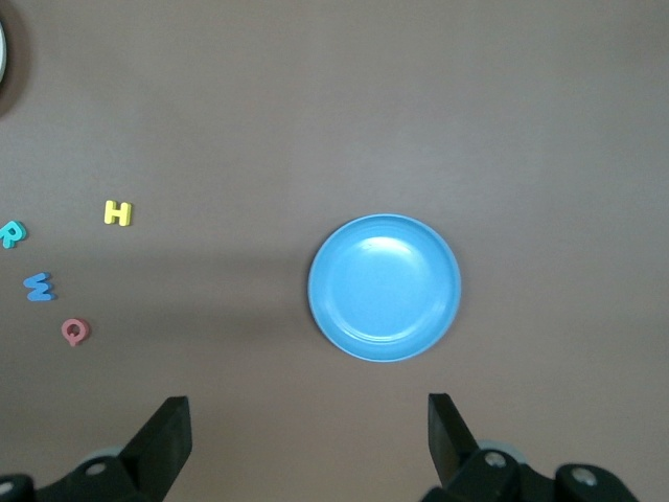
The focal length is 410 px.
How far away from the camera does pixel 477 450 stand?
11.3cm

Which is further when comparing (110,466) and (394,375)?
(394,375)

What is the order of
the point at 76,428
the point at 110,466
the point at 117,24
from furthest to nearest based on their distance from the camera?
the point at 76,428 > the point at 117,24 > the point at 110,466

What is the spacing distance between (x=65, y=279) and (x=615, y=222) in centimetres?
75.9

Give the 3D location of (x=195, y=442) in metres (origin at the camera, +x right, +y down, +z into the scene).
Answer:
(-0.202, 0.273, 0.575)

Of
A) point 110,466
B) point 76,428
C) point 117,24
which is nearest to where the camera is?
point 110,466

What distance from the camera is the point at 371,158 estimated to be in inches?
21.25

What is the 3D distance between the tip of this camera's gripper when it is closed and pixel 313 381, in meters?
0.421

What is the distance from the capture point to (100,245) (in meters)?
0.549

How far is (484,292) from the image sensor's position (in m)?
0.555

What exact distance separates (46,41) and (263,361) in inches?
20.19

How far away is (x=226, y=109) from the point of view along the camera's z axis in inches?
21.01

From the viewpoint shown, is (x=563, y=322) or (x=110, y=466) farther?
(x=563, y=322)

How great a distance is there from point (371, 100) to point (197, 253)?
1.021 feet

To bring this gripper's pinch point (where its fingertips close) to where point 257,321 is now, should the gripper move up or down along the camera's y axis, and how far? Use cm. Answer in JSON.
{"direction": "down", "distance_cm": 3.6}

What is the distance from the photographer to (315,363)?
0.565 m

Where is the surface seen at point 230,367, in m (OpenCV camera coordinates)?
(-0.149, 0.161, 0.565)

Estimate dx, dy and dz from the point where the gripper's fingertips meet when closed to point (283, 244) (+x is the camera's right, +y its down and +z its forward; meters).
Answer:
(-0.061, -0.071, 0.386)

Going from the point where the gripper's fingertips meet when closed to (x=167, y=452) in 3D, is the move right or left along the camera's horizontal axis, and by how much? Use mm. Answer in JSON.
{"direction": "left", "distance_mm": 43}

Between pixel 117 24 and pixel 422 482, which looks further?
pixel 422 482

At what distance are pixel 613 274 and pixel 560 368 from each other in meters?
0.149

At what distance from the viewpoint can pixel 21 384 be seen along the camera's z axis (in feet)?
1.863

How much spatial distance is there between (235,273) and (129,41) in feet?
1.100

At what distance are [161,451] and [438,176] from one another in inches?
19.20

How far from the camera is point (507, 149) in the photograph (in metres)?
0.538

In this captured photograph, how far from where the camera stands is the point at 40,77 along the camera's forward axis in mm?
530

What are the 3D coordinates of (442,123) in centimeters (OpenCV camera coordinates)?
(14.1, -17.1, 53.6)
